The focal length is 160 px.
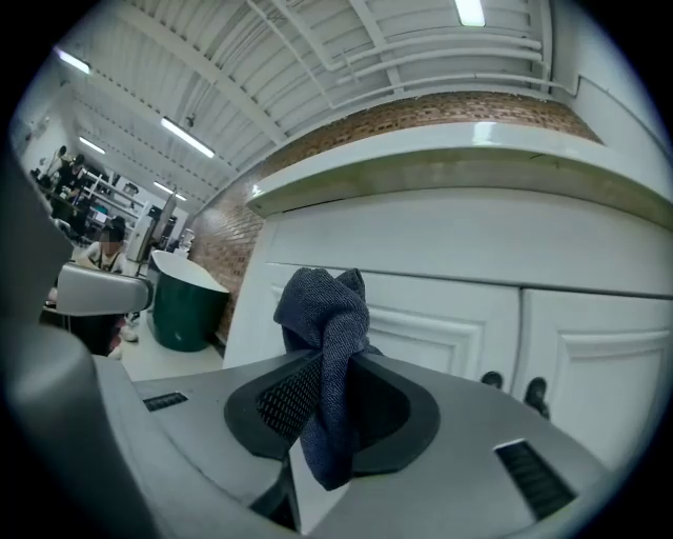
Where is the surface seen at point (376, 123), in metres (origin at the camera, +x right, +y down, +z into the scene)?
(0.343, -1.195, 1.030)

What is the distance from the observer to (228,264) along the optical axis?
4.715 feet

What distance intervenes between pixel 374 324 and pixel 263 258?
7.82 inches

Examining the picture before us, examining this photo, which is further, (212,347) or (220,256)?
(220,256)

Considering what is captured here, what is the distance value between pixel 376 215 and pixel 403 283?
7.8cm

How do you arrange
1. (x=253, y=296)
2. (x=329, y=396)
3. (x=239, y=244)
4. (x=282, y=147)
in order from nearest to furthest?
(x=329, y=396) → (x=253, y=296) → (x=239, y=244) → (x=282, y=147)

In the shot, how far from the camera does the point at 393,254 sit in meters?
0.138

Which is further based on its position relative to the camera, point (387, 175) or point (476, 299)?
point (387, 175)

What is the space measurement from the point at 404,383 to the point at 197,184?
532.9 centimetres

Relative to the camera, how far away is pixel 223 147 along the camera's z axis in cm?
223.3

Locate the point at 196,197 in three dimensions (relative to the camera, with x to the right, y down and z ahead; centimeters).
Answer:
(-404.5, -203.5, 350.0)

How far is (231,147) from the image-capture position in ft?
7.341

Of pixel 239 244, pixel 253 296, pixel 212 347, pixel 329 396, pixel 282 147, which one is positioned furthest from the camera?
pixel 282 147

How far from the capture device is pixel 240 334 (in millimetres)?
217

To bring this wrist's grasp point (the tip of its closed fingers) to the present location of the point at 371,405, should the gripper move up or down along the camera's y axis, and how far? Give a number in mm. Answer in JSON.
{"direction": "down", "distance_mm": 25}

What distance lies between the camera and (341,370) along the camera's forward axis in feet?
0.303

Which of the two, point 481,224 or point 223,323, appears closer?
point 481,224

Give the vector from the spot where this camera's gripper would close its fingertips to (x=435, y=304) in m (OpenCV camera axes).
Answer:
(0.084, -0.025, 0.002)

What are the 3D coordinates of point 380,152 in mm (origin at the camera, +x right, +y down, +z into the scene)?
(42, -108, 127)

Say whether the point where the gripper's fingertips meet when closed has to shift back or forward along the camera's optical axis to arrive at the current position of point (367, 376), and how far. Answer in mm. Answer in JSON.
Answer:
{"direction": "back", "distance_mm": 30}

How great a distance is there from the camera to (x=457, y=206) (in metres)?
0.119

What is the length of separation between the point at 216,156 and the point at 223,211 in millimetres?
1418

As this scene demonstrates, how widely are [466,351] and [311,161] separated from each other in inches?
9.85

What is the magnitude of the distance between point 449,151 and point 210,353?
1.600m

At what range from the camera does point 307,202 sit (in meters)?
0.219

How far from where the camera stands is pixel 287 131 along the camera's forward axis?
6.215 ft

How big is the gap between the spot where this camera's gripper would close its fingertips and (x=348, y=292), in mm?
39
